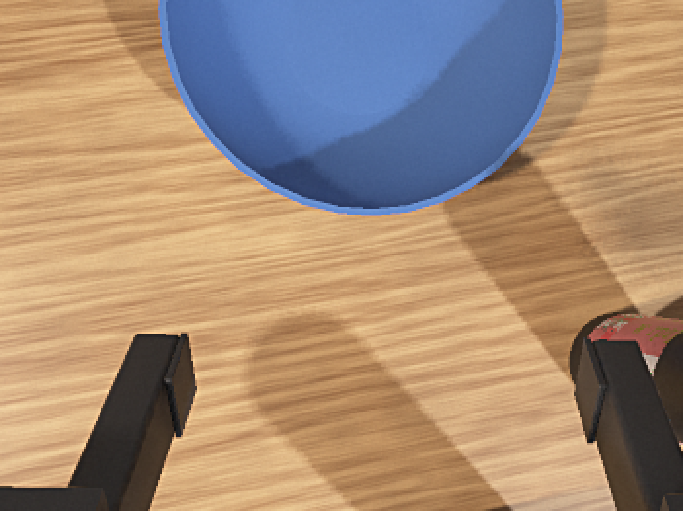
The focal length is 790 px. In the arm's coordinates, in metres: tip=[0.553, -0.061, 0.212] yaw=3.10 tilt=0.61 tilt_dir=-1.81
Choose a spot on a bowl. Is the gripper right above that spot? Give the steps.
Bowl: at (361, 32)
Where the gripper would land, going straight down: (326, 311)
Error right in the picture ≈ 0.015 m
Error up in the picture ≈ 0.135 m
Picture right, in the arm's axes = (cos(yaw), sin(yaw)) = (cos(3.10), sin(3.10)) = (-0.999, 0.042)
Picture up, in the arm's axes = (-sin(yaw), cos(yaw)) = (-0.042, -0.999)
Move = error right × picture right + error up × picture up = 0.015 × (-0.999, 0.042) + 0.135 × (-0.042, -0.999) = (-0.021, -0.134) m
Target = tip + move = (0.553, -0.061) + (-0.021, -0.134) = (0.532, -0.195) m
Length of the move = √((-0.021)² + (-0.134)²) = 0.136 m
Lined up (within 0.02 m)? 0.136 ≥ 0.02, so no
